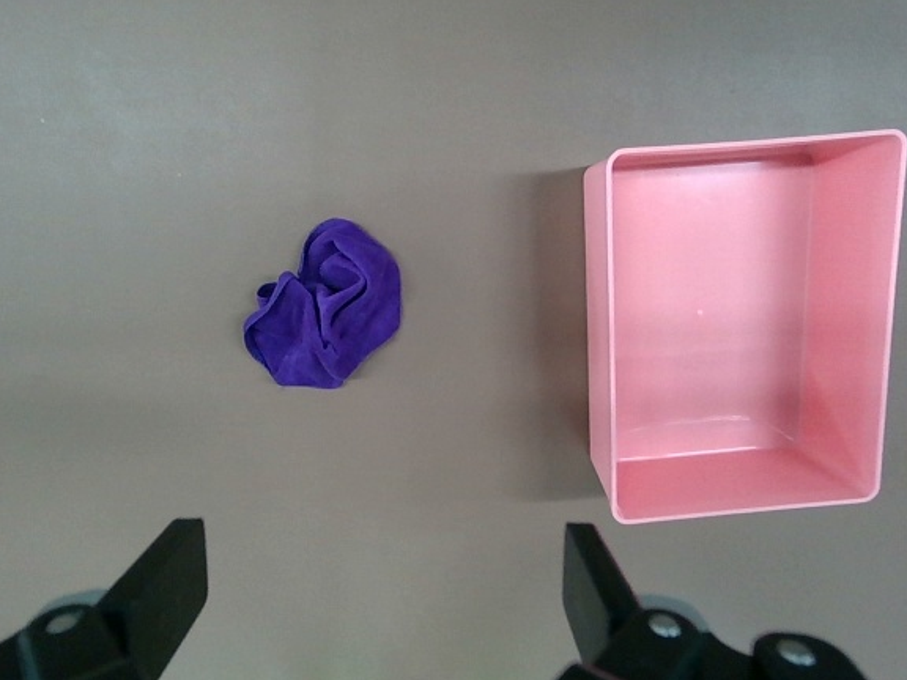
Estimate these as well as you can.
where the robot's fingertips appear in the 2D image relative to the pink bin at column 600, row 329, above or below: below
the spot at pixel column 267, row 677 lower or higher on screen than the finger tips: lower
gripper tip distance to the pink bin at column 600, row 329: 40.5 centimeters
